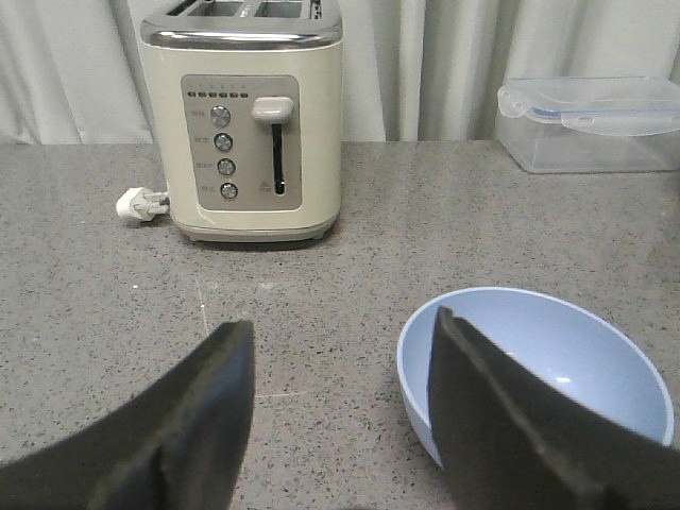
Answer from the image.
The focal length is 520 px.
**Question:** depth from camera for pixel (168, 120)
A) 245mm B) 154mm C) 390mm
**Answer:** C)

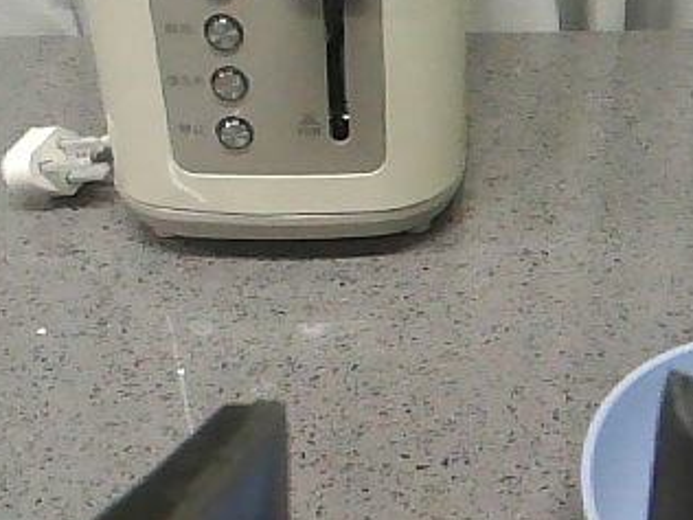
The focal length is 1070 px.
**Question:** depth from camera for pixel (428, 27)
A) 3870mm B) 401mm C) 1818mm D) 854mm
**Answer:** B)

